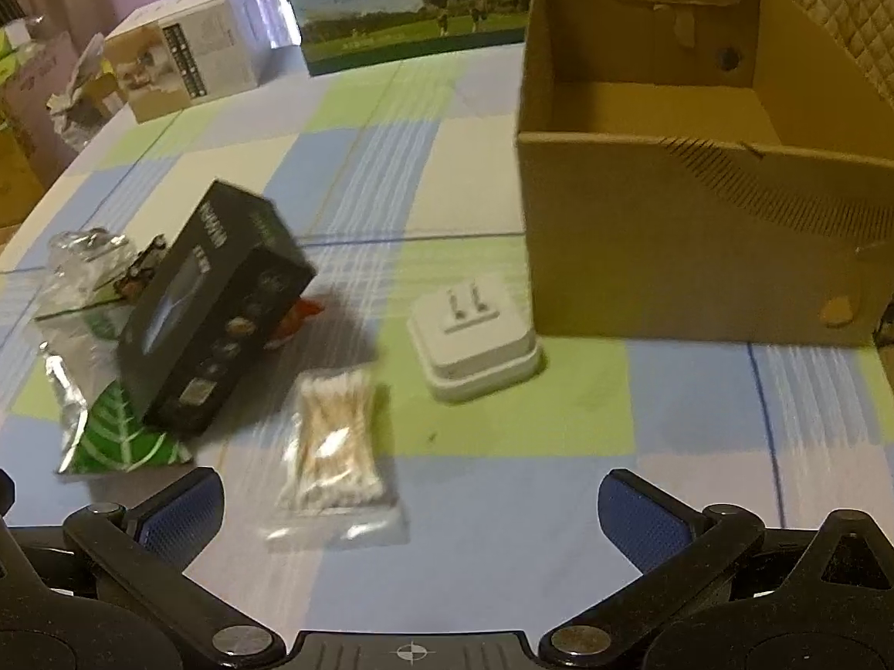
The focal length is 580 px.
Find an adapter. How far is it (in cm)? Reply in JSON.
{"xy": [475, 346], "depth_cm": 29.8}
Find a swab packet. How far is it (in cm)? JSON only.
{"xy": [334, 458], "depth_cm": 28.6}
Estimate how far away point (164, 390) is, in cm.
28.9
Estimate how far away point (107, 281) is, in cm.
39.9
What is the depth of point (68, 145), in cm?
114.8
